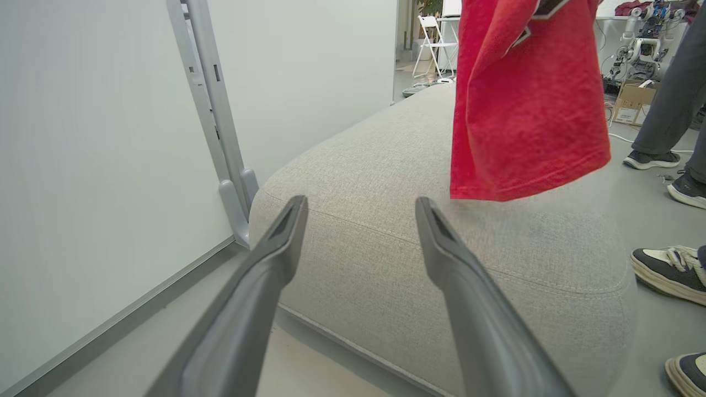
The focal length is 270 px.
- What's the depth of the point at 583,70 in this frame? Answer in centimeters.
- It's 20.7 cm away.
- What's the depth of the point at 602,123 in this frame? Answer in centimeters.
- It's 21.3 cm away.
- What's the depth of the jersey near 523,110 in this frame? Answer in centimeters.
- It's 23.4 cm away.
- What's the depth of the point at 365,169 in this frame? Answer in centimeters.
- It's 43.0 cm away.
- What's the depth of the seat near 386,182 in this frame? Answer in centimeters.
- It's 39.7 cm away.
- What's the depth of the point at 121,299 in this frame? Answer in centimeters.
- It's 51.7 cm away.
